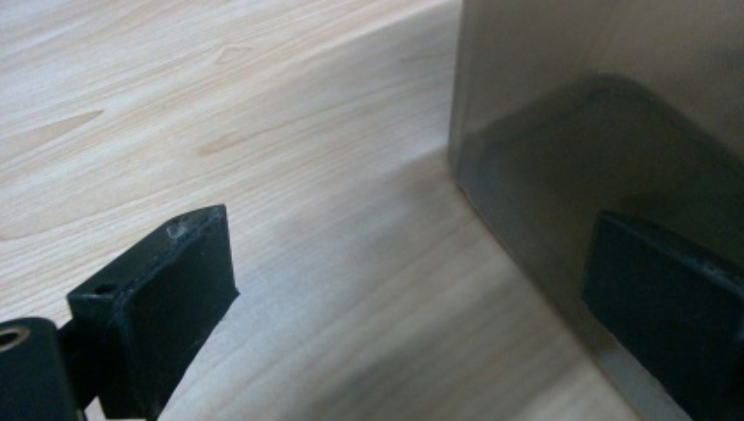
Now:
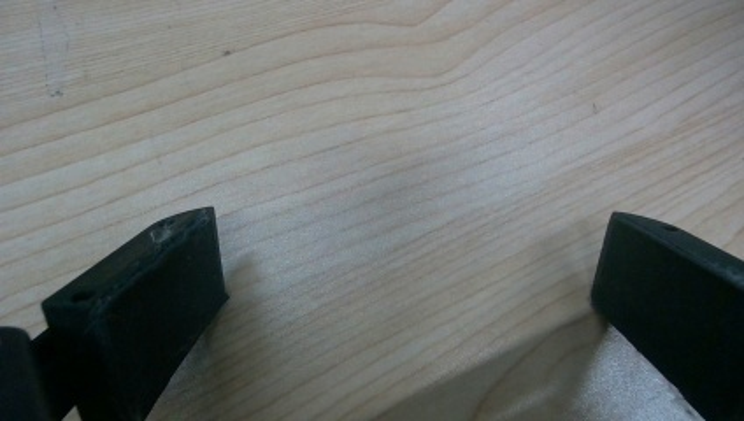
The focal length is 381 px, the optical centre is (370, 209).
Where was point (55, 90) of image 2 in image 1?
out of view
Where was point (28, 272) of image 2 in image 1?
out of view
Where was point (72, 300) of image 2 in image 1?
on the gripper
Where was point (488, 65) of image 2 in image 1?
out of view
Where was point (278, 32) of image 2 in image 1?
out of view
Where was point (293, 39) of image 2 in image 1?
out of view
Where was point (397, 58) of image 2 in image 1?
out of view
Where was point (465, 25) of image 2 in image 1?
out of view
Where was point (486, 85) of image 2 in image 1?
out of view
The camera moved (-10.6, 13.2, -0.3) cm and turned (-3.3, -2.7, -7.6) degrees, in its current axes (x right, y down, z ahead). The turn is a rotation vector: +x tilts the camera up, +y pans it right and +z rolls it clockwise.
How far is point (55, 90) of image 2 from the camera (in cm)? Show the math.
In image 1: out of view, so can't triangulate
Estimated depth ≈ 12.1 cm
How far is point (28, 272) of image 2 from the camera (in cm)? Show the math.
In image 1: out of view, so can't triangulate
Estimated depth ≈ 9.6 cm
